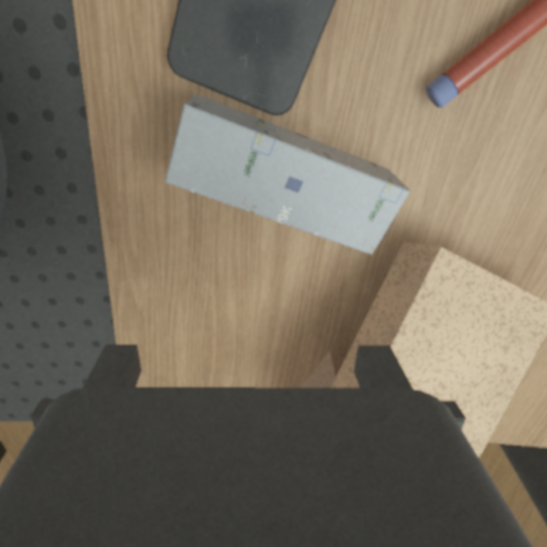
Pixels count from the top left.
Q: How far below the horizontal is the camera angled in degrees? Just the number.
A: 59
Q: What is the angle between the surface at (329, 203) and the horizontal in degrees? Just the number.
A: 0
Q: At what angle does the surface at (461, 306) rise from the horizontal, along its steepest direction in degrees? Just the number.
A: 25
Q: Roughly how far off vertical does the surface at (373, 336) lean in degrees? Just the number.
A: 0
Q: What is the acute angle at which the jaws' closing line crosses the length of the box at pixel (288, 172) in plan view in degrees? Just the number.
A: 20
